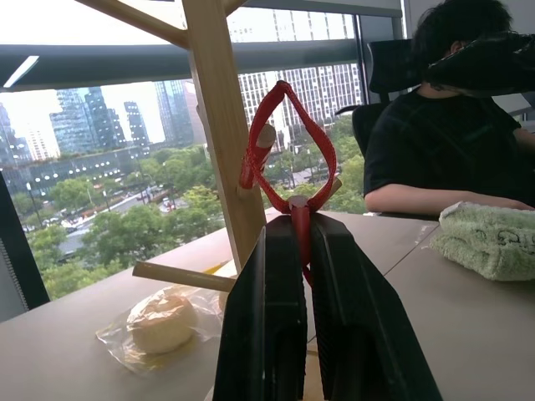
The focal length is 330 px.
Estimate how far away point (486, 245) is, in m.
0.341
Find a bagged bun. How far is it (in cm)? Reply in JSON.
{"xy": [158, 321], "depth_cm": 33.8}
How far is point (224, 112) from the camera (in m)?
0.167
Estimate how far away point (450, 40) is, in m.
0.833
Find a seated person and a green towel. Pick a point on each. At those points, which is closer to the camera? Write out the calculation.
Seated person: at (435, 142), depth ≈ 85.9 cm
Green towel: at (492, 239), depth ≈ 33.9 cm
Compare the depths: 33.9 < 85.9
Closer to the camera: green towel
